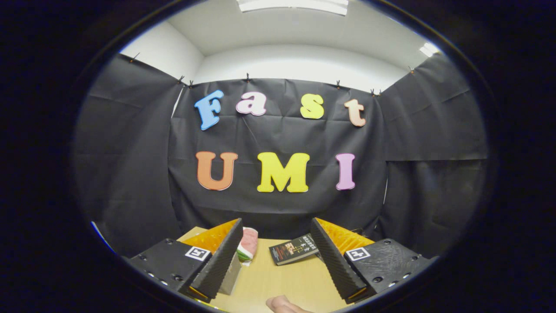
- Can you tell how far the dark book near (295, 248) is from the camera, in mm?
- 581 millimetres.
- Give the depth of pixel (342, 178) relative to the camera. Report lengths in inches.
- Around 38.1 inches.
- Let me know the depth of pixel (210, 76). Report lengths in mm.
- I'd estimate 1097 millimetres.
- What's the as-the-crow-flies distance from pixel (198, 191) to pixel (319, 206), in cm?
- Looks like 89.8 centimetres.
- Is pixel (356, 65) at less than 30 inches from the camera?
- no
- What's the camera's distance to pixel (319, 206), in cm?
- I'd say 92.2 centimetres.
